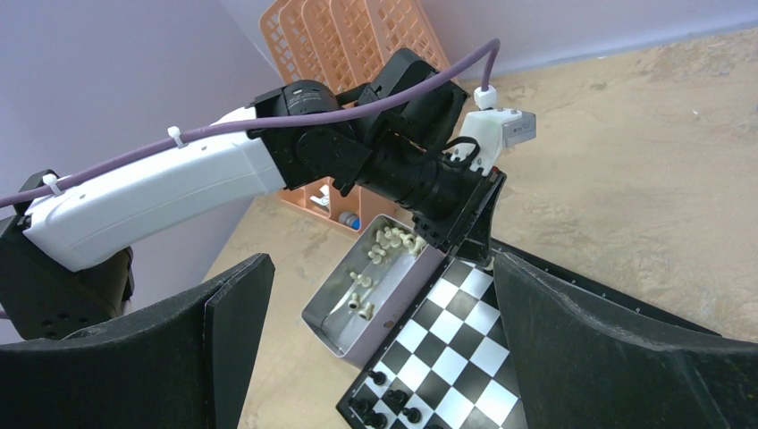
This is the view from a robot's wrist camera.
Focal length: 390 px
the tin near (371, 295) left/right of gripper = Left
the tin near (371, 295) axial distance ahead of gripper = 0.185 m
